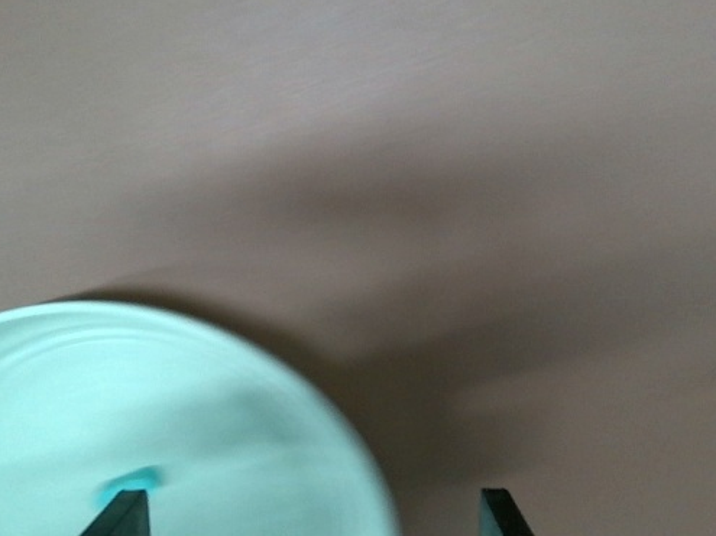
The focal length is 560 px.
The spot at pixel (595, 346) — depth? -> 202 mm
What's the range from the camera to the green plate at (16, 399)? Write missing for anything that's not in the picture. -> 197 mm
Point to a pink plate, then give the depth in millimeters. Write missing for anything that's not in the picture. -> missing
